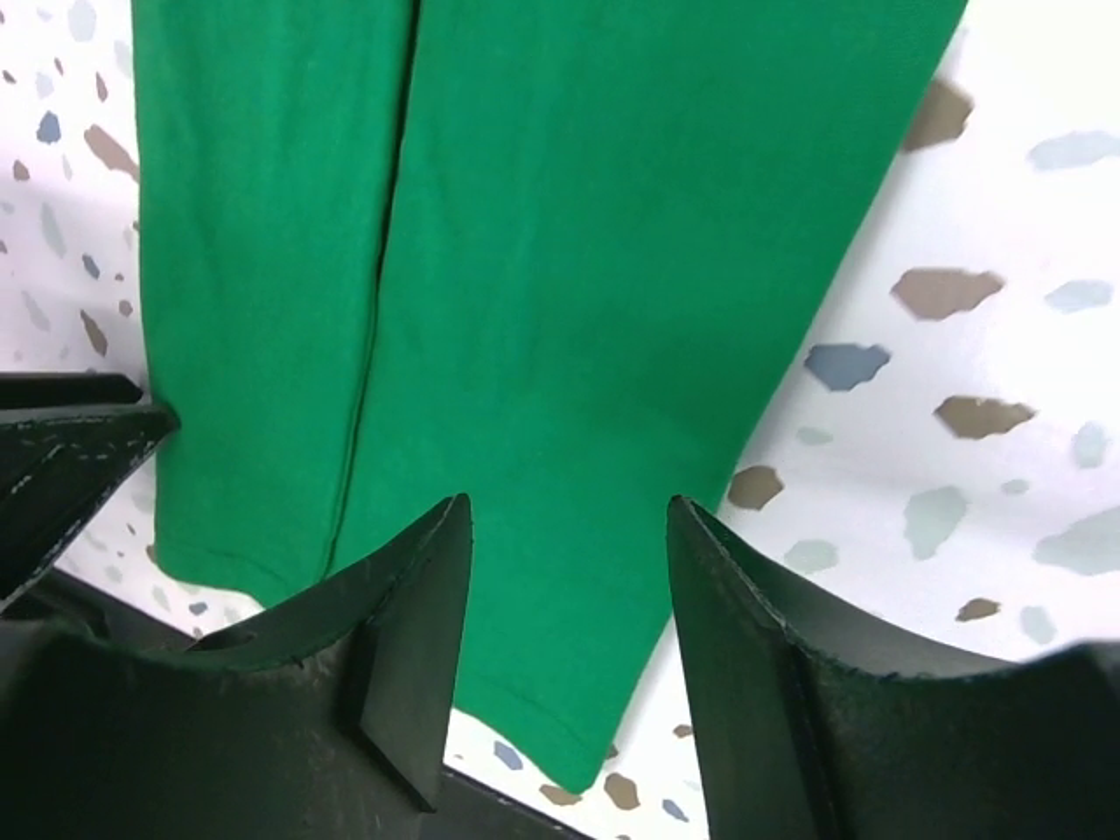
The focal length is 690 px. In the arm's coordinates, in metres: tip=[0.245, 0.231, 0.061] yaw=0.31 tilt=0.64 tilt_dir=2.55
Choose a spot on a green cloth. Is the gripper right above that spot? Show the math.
Green cloth: pixel (636, 188)
Where the gripper would land: (644, 434)
Gap right in the picture ≈ -0.002 m
Gap up in the picture ≈ 0.065 m
Picture right, in the arm's axes = (cos(yaw), sin(yaw)) = (cos(0.31), sin(0.31)) = (0.952, 0.305)
Picture up, in the arm's axes = (-sin(yaw), cos(yaw)) = (-0.305, 0.952)
Move = gap right × picture right + gap up × picture up = -0.002 × (0.952, 0.305) + 0.065 × (-0.305, 0.952) = (-0.022, 0.061) m
Target = tip + move = (0.245, 0.231) + (-0.022, 0.061) = (0.223, 0.292) m
Distance to move = √((-0.022)² + 0.061²) = 0.065 m
Lined up (within 0.02 m)? 0.065 ≥ 0.02, so no
